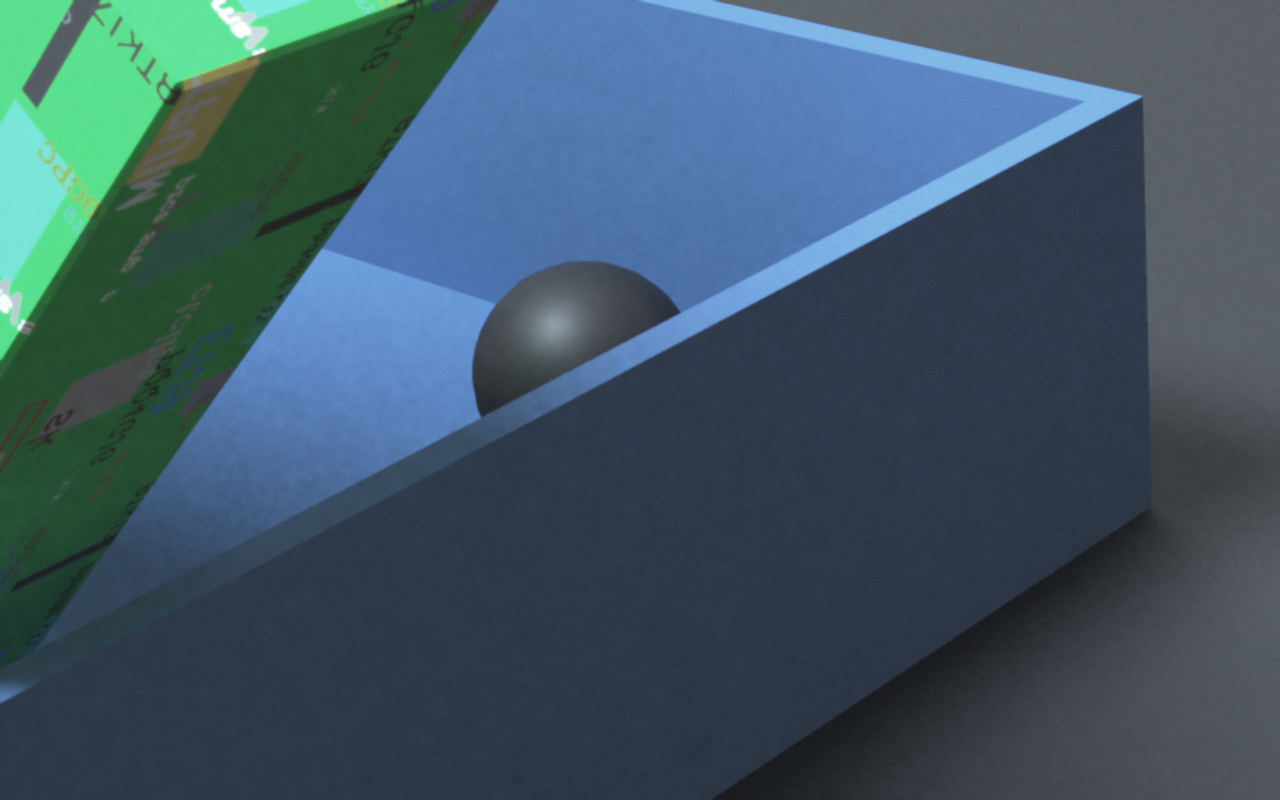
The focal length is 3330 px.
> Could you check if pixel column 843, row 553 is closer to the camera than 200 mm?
no
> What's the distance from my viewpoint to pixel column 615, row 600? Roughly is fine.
From the lens, pixel column 615, row 600 is about 472 mm away.
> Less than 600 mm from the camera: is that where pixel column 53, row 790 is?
yes
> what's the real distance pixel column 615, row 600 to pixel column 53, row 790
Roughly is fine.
A straight line from pixel column 615, row 600 to pixel column 53, row 790 would be 98 mm long.
